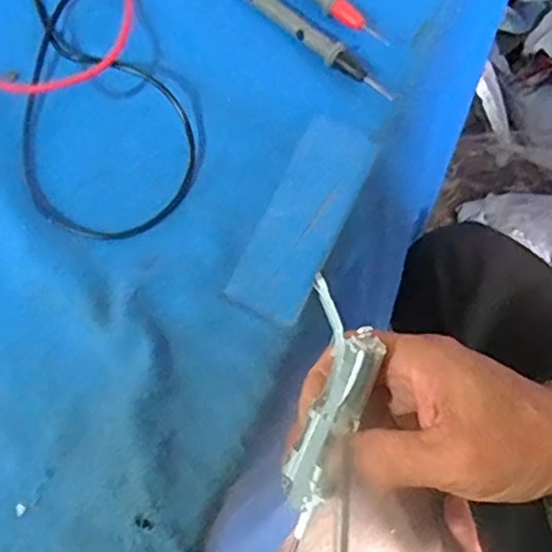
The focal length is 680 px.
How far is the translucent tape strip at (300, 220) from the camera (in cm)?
36.4
